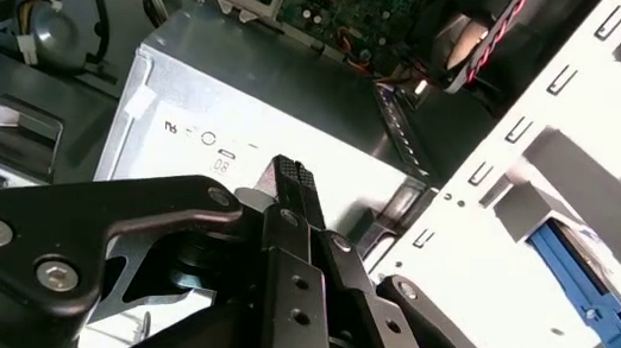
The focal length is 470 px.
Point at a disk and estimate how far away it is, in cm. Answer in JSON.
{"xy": [588, 297], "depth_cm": 29.9}
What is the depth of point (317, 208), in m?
0.142
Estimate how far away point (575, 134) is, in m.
0.354
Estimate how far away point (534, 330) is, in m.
0.478
